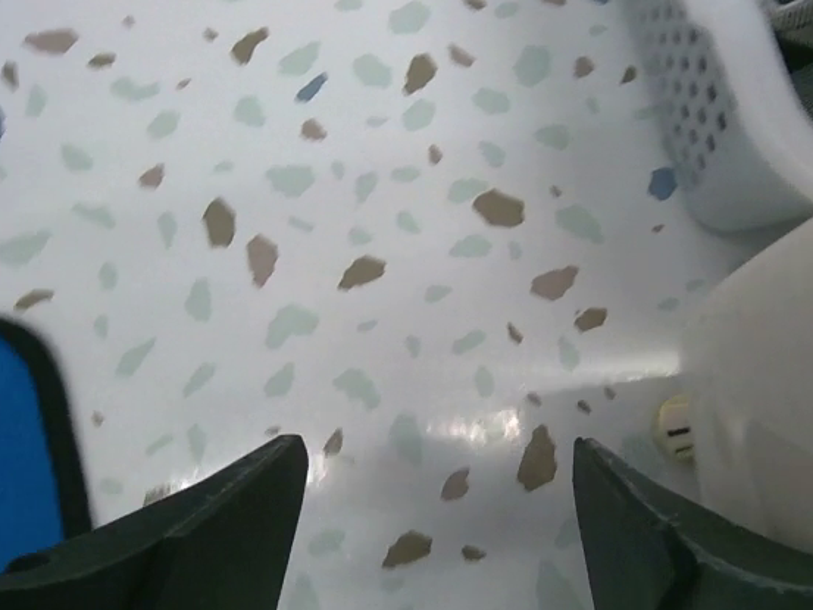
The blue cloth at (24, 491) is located 0.16 m from the end effector's fingertips.
